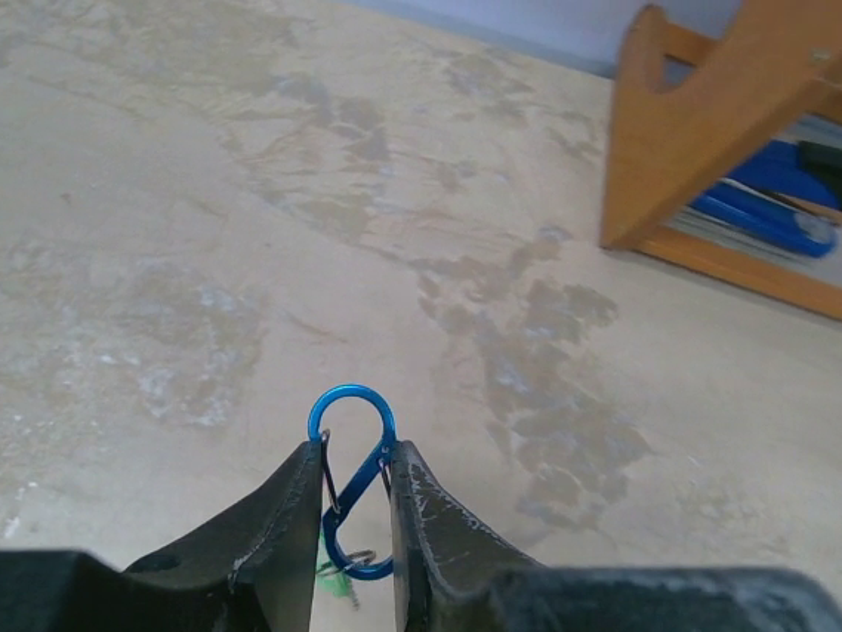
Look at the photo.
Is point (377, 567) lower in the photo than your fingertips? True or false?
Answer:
true
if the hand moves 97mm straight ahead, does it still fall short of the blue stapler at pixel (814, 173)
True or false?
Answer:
true
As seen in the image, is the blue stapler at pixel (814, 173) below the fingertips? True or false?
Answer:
false
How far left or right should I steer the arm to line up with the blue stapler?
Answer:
right: 268mm
